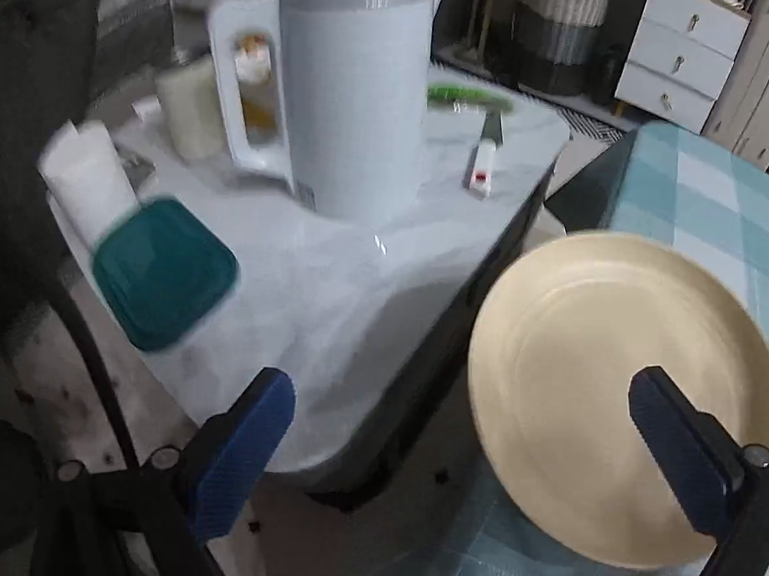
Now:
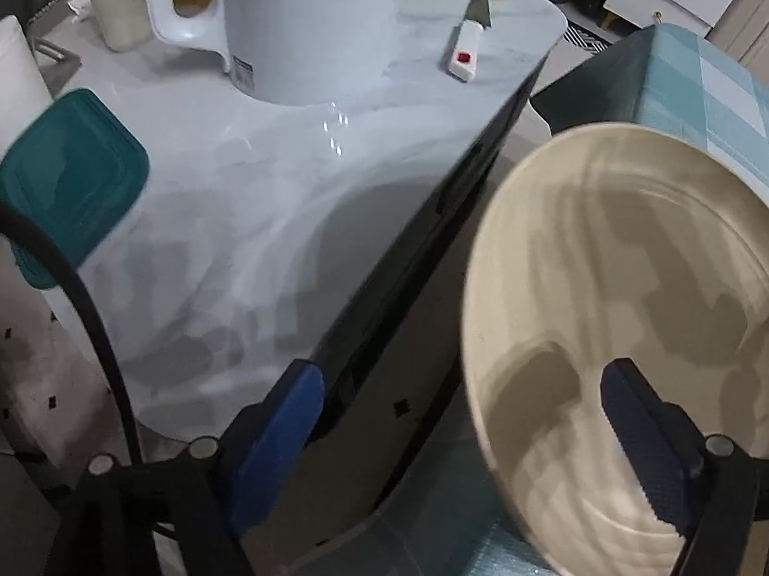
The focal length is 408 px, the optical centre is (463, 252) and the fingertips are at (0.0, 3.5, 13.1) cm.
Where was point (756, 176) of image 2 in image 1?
[723, 251]
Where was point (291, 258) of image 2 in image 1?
[351, 342]
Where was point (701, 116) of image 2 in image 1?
[671, 207]
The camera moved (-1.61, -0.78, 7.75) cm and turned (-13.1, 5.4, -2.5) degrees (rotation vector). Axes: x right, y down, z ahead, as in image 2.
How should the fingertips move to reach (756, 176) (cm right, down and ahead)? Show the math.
Same point in image 1: (723, 251)
Lens distortion: too large to triangulate
Estimated depth ≈ 23.5 cm
Right of the camera ≈ 21.2 cm
Down from the camera ≈ -5.5 cm
From the fingertips = (right, down, depth) - fingertips = (21.2, -5.5, 23.5) - (0.0, 3.5, 13.1) = (21.2, -9.0, 10.4) cm
Between the fingers? no
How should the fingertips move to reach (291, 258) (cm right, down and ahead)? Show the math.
Same point in image 1: (351, 342)
Lens distortion: too large to triangulate
Estimated depth ≈ 21.8 cm
Right of the camera ≈ -9.8 cm
Down from the camera ≈ 0.3 cm
From the fingertips = (right, down, depth) - fingertips = (-9.8, 0.3, 21.8) - (0.0, 3.5, 13.1) = (-9.8, -3.2, 8.7) cm
Between the fingers? no
